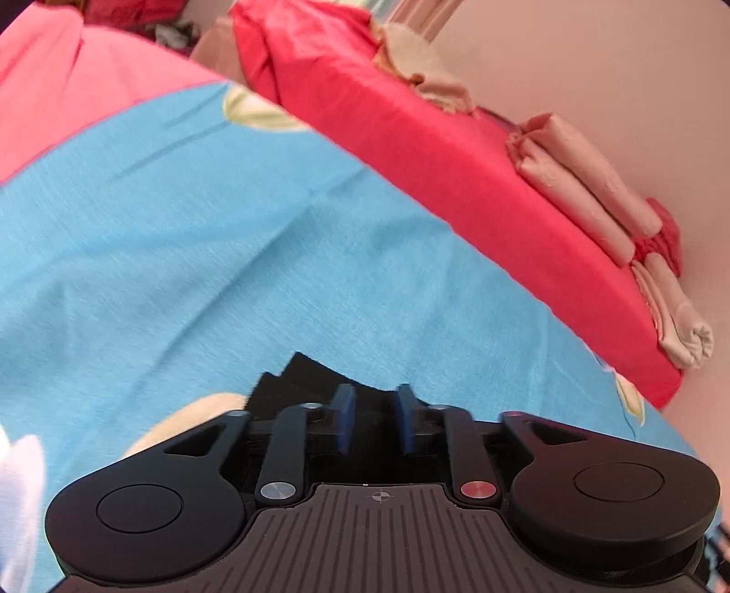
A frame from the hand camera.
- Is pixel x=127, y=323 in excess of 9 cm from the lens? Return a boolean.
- True
